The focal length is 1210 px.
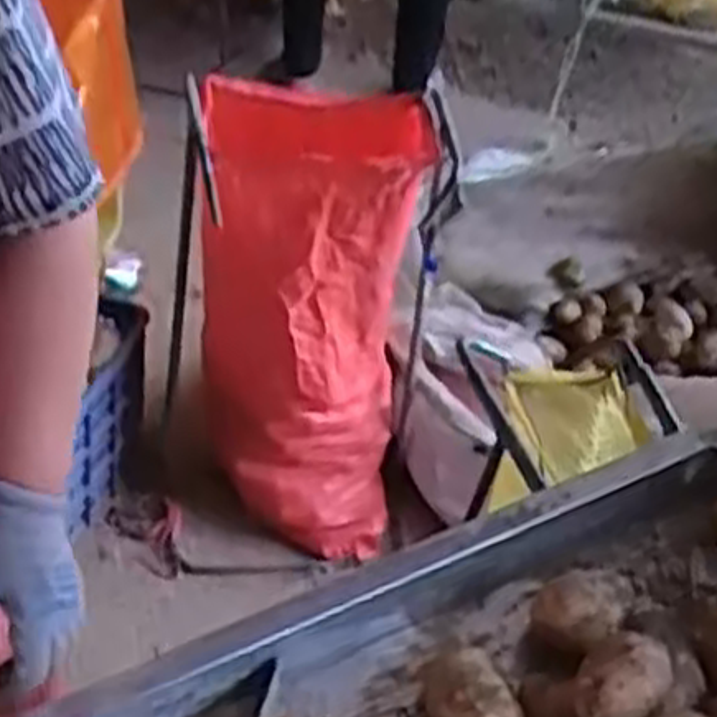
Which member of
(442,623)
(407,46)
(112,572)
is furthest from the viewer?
(407,46)

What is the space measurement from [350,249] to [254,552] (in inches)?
20.03

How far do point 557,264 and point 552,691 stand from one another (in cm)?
150.9

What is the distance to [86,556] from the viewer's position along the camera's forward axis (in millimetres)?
1771

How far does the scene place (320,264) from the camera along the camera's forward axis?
158.7 cm

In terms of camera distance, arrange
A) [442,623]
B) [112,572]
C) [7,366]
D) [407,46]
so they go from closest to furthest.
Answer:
[442,623] < [7,366] < [112,572] < [407,46]

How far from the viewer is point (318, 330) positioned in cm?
168.8

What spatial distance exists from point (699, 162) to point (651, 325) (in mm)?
325

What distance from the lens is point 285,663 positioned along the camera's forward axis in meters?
0.772

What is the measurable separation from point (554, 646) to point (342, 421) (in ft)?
3.174

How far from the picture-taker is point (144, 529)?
5.947ft

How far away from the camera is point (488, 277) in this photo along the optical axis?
2258mm

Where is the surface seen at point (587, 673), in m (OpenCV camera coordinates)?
(0.141, 0.194, 0.737)

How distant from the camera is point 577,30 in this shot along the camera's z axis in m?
2.777

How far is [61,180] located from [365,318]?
1.017 m

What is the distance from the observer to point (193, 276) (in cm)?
160.7

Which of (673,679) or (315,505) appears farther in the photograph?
(315,505)

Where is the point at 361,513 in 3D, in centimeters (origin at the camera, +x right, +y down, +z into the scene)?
(0.5, 23.6, 183.0)

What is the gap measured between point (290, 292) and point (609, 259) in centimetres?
76.6

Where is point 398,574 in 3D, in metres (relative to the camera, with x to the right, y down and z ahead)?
(0.027, 0.146, 0.809)

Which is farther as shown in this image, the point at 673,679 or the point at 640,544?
the point at 640,544

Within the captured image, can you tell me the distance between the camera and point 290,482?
1.795m
